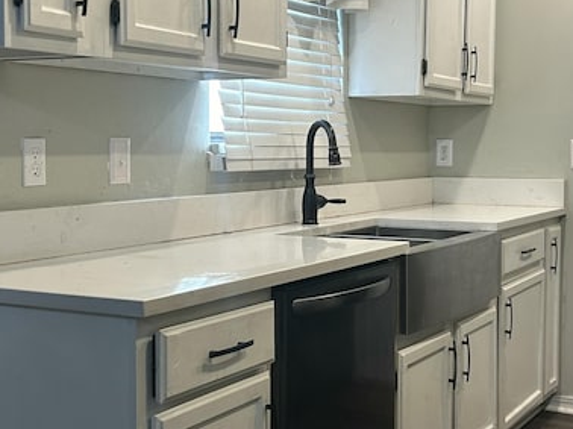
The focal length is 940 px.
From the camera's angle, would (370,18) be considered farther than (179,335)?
Yes

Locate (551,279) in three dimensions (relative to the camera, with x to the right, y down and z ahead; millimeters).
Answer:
(1093, 270, 3864)

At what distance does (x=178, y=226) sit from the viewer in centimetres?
265

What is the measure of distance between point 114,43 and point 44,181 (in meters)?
0.43

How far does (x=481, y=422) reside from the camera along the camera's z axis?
3.19 metres

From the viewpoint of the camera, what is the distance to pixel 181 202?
2660 millimetres

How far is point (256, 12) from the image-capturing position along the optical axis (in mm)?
2419

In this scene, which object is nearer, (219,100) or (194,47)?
(194,47)

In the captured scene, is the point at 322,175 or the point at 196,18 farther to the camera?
the point at 322,175

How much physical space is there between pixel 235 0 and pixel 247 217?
2.71 ft

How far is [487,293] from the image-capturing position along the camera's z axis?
10.3 ft

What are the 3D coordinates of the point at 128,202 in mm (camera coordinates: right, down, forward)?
(-410, -32, 2468)

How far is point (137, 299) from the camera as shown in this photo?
5.35 feet

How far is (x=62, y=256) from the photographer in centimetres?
224

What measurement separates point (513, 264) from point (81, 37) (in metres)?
2.03

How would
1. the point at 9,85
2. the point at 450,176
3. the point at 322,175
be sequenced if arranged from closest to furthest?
the point at 9,85
the point at 322,175
the point at 450,176

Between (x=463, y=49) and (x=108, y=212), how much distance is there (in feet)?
6.27

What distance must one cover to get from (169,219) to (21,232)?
538 millimetres

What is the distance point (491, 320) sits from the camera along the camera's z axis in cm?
325

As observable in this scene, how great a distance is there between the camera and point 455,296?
9.41 ft

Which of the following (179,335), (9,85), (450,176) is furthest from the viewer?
(450,176)

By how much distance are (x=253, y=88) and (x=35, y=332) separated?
1.43 meters

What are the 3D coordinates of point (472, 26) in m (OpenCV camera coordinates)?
(0.76, -0.77, 3.81)
